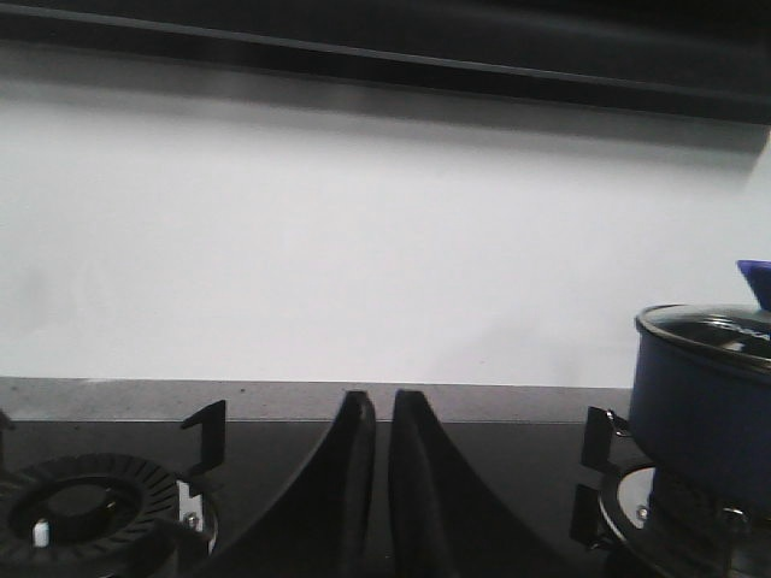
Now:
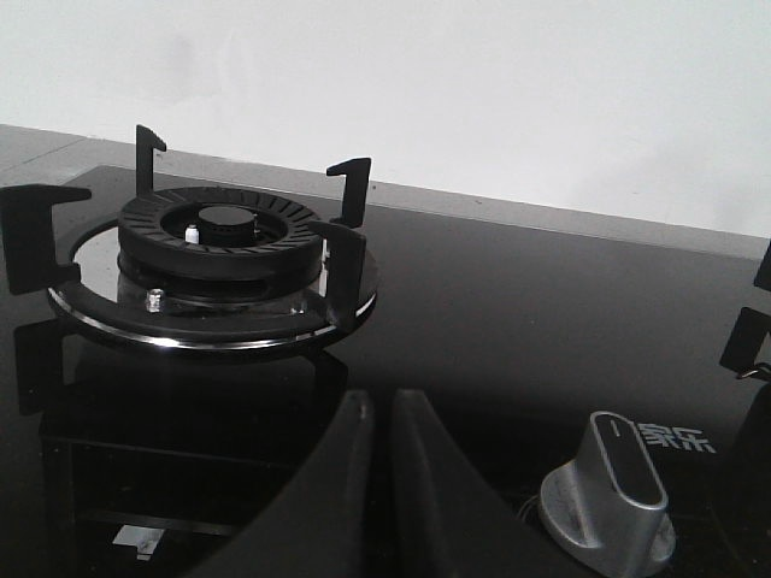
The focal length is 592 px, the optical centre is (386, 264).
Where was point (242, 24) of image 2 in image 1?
[99, 254]
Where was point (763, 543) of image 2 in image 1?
out of view
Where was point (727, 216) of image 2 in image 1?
[562, 372]
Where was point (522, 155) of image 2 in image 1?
[379, 341]
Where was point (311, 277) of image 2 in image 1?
[167, 554]
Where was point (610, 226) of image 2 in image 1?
[464, 400]
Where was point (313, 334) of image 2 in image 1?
out of view
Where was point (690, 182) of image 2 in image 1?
[527, 348]
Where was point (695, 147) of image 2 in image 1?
[525, 319]
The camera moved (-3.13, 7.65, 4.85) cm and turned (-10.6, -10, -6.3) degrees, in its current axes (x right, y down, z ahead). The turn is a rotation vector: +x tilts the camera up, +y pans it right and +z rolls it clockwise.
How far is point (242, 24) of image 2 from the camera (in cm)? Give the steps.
Same point in image 1: (99, 254)
Lens distortion: small
Without the rotation = (99, 254) rotated by (10.6, 10, 6.3) degrees = (221, 122)
Disparity in y = 122 - 24 = 98 px
Pixels from centre = 122 - 264 = -142 px
Depth = (focal length × move down - pixels from centre × move ahead) / disparity = (592 × 7.65 - (-142) × 4.85) / 98 = (4528.8 - (-688.7)) / 98 = 5217.5 / 98 = 53.2 cm
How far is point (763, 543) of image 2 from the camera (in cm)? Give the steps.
Same point in image 1: out of view, so can't triangulate
Depth by eye ≈ 20.3 cm
